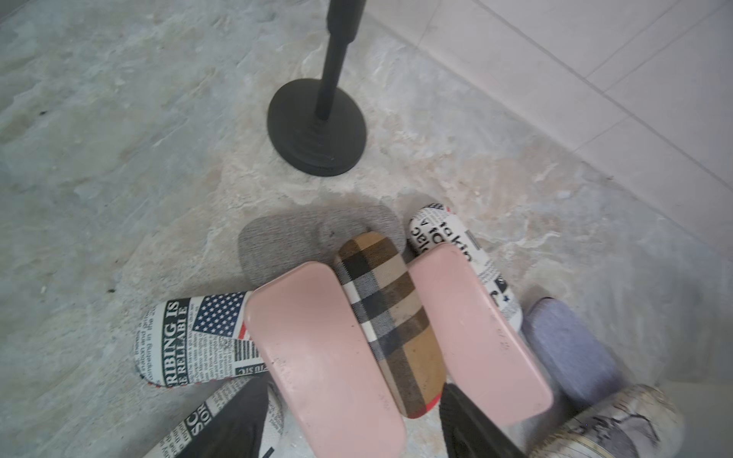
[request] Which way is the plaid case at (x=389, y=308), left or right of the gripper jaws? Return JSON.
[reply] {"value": "right"}
